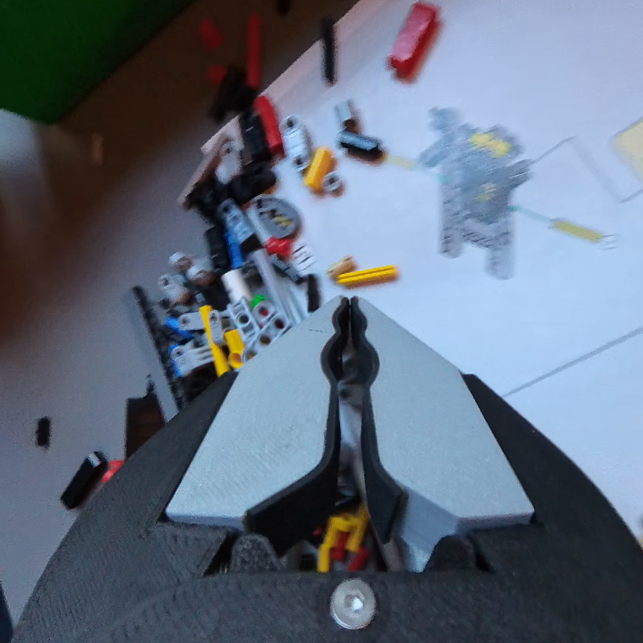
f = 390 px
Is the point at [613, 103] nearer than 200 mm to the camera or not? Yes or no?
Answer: Yes.
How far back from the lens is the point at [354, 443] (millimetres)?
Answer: The depth is 151 mm.
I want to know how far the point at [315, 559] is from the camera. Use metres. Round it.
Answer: It's roughly 0.15 m from the lens.
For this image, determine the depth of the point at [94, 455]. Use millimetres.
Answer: The point at [94, 455] sits about 215 mm away.
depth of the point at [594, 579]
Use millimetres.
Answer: Estimated at 51 mm.
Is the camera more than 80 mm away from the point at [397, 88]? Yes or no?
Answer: Yes.
